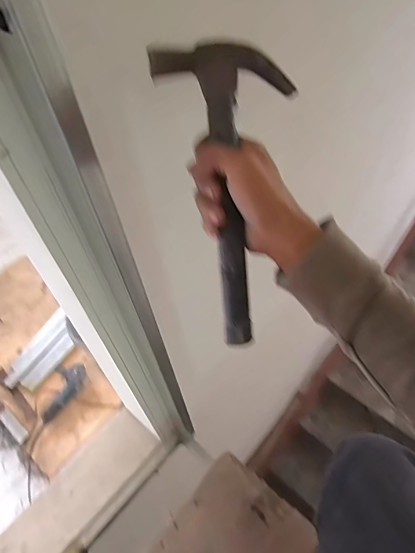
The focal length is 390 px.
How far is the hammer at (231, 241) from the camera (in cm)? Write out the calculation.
Edges: (166, 49), (249, 343)
Physical span parallel to the image plane: about 28.6 cm
Span in the image = sqrt((249 - 166)^2 + (343 - 49)^2) = 305 px
Distance from the camera = focal length * physical span / span in the image = 390 * 28.6 / 305 = 36.6 cm
